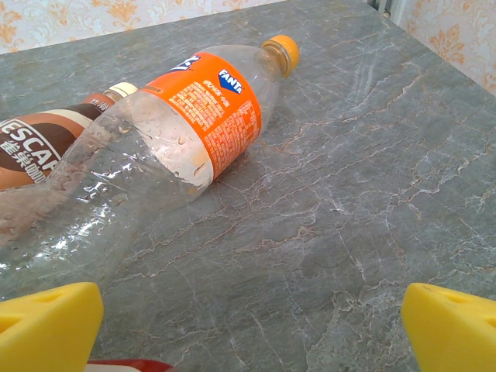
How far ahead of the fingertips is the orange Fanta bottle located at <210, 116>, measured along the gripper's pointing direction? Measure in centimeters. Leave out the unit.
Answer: 9.5
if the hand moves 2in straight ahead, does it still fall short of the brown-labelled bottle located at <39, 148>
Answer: yes
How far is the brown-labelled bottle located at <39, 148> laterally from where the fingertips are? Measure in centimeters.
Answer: 12.3 to the left
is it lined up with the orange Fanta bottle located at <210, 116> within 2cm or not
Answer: no
